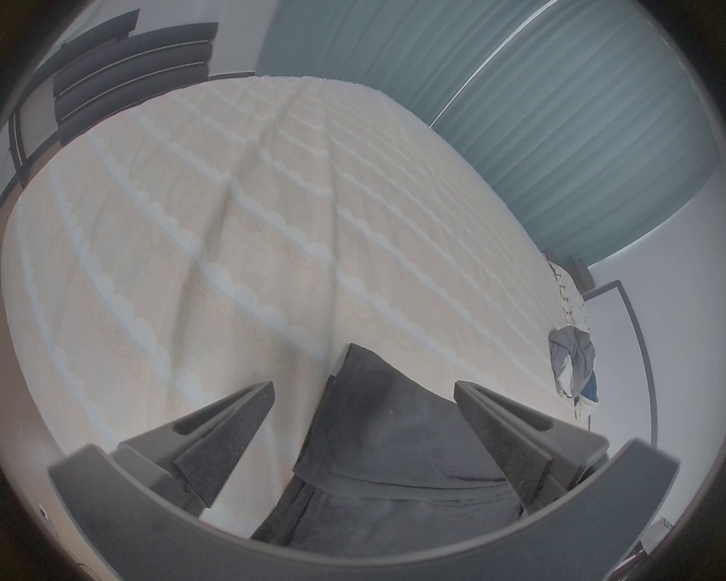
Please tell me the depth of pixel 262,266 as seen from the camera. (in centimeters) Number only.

15.4

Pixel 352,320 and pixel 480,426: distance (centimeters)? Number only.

13.1

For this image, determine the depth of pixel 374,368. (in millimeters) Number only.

157

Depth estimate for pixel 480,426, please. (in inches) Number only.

2.6

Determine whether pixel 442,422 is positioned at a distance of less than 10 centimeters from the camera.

no

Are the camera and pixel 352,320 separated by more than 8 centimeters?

yes

